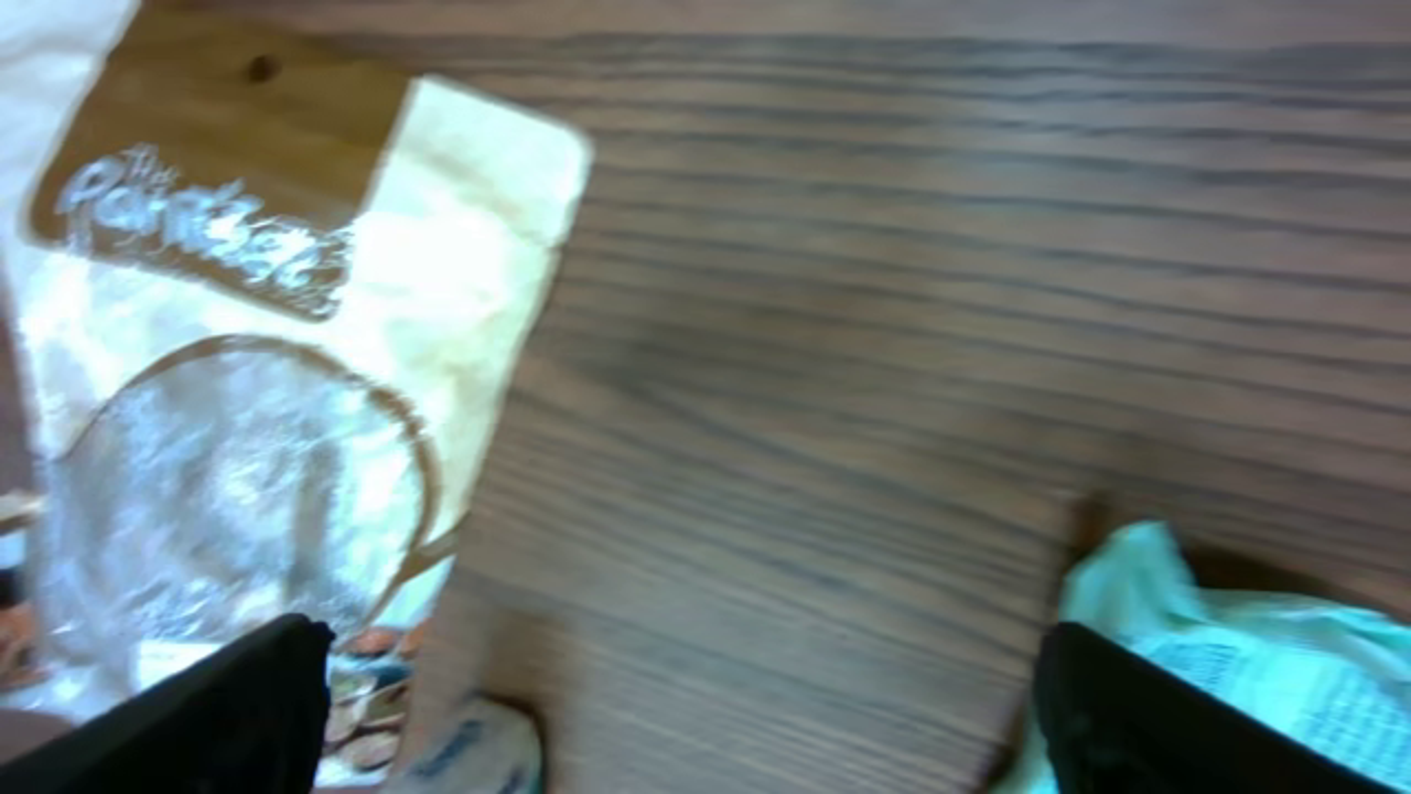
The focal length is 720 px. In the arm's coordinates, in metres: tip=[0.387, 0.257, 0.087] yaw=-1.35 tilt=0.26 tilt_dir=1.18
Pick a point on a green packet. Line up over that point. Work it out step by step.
Green packet: at (1301, 658)
Spot straight below the gripper: (777, 435)
Offset right in the image: about 0.104 m
Offset up in the image: about -0.025 m
Image right, in the arm's axes = (cos(yaw), sin(yaw)) = (cos(-1.35), sin(-1.35)) = (0.219, -0.976)
Image up, in the arm's axes = (-sin(yaw), cos(yaw)) = (0.976, 0.219)
Move = offset right * image right + offset up * image up = 0.104 * (0.219, -0.976) + (-0.025) * (0.976, 0.219) = (-0.002, -0.107) m
Goal = tip + move = (0.387, 0.257) + (-0.002, -0.107) = (0.385, 0.150) m
Length of the move = sqrt((-0.002)^2 + (-0.107)^2) = 0.107 m
Lined up to begin with (within 0.02 m)? 0.107 >= 0.02, so no
